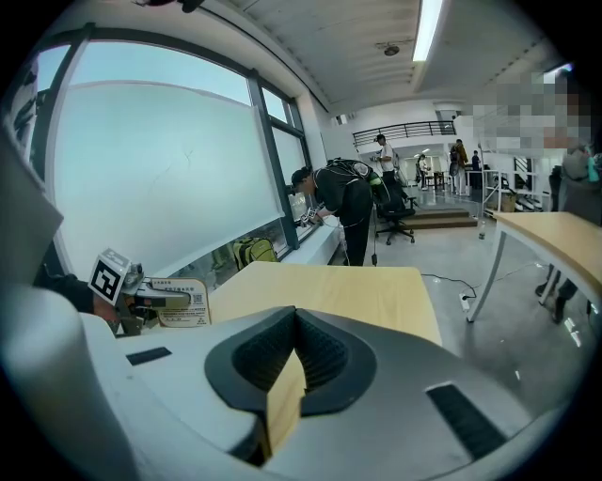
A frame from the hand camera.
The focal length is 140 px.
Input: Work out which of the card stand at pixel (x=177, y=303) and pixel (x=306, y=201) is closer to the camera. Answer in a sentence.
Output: Between pixel (x=306, y=201) and the card stand at pixel (x=177, y=303), the nearer to the camera turns out to be the card stand at pixel (x=177, y=303).
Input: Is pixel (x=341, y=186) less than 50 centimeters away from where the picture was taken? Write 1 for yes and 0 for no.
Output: 0
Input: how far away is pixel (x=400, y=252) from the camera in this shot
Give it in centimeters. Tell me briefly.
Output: Along the camera's viewing axis, pixel (x=400, y=252) is 166.8 centimeters out.
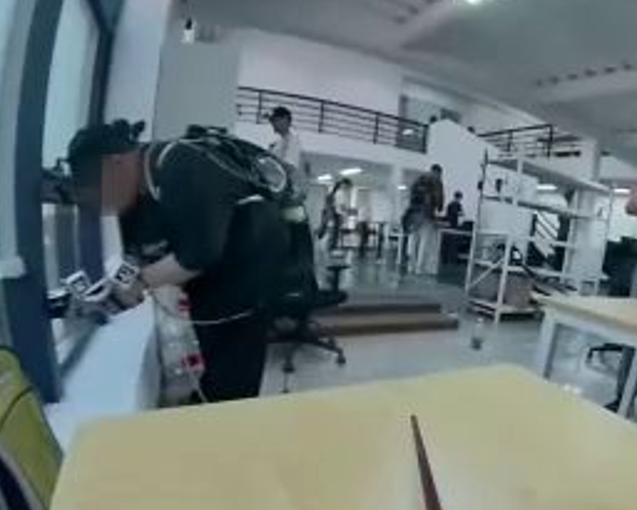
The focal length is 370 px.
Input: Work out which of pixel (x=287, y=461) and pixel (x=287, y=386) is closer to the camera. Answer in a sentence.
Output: Between pixel (x=287, y=386) and pixel (x=287, y=461), the nearer to the camera turns out to be pixel (x=287, y=461).
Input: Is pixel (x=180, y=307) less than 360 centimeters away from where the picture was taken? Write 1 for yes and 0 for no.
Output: 1
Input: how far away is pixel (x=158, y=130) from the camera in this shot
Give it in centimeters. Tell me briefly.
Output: Along the camera's viewing axis, pixel (x=158, y=130) is 204.6 centimeters out.
